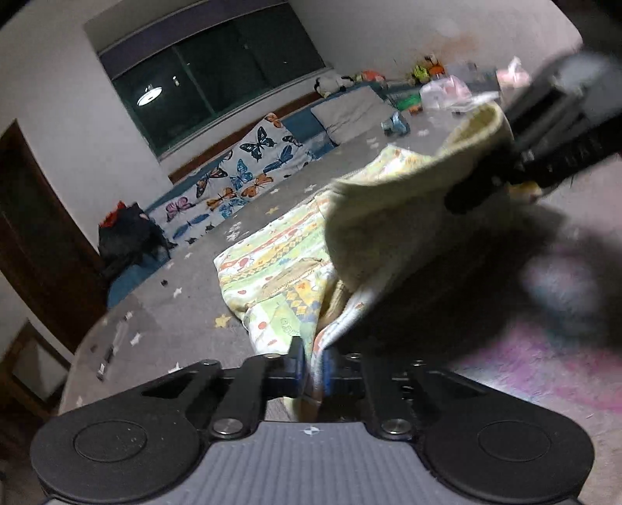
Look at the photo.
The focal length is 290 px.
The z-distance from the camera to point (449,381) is 0.08 m.
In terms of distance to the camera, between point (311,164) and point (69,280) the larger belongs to point (69,280).
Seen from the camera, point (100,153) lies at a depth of 1.50 m.
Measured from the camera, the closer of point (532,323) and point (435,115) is point (532,323).
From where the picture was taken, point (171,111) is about 2.16 m away.
